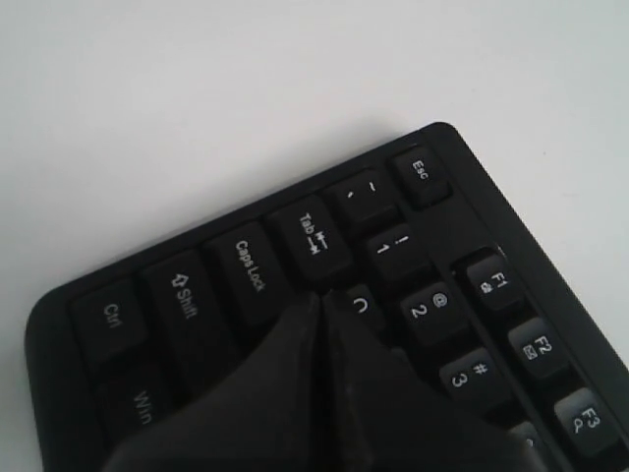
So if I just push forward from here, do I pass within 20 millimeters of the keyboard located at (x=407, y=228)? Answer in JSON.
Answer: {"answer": false}
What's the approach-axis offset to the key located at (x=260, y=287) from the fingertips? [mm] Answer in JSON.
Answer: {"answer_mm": 15}
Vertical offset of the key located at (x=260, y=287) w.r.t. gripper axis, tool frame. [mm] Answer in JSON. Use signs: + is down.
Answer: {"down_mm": -10}
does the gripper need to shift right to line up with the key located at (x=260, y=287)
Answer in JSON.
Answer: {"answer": false}
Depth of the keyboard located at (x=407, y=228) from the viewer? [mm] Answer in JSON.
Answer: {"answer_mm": 137}
